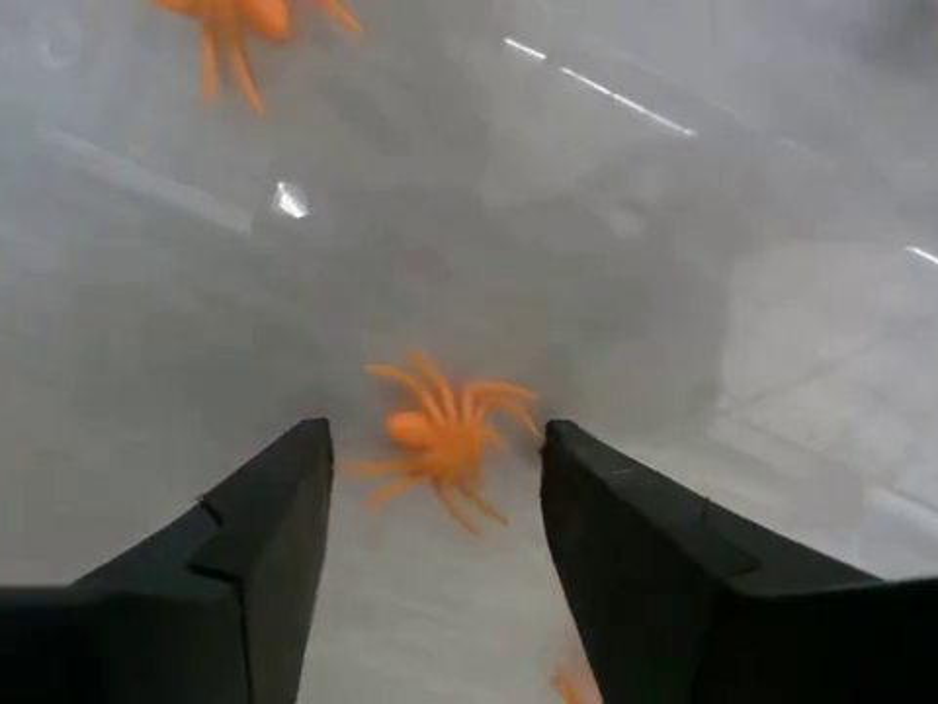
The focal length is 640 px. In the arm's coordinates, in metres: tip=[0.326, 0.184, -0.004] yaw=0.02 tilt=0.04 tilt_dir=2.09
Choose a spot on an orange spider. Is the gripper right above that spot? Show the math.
Orange spider: pixel (442, 435)
Going straight down, the gripper lands at: (446, 450)
Offset right in the image ≈ -0.001 m
Offset up in the image ≈ 0.003 m
Image right, in the arm's axes = (cos(yaw), sin(yaw)) = (cos(0.02), sin(0.02)) = (1.000, 0.020)
Image up, in the arm's axes = (-sin(yaw), cos(yaw)) = (-0.020, 1.000)
Move = offset right × image right + offset up × image up = -0.001 × (1.000, 0.020) + 0.003 × (-0.020, 1.000) = (-0.001, 0.003) m
Target = tip + move = (0.326, 0.184) + (-0.001, 0.003) = (0.325, 0.187) m
Distance to move = √((-0.001)² + 0.003²) = 0.003 m
Lined up (within 0.02 m)? 0.003 < 0.02, so yes
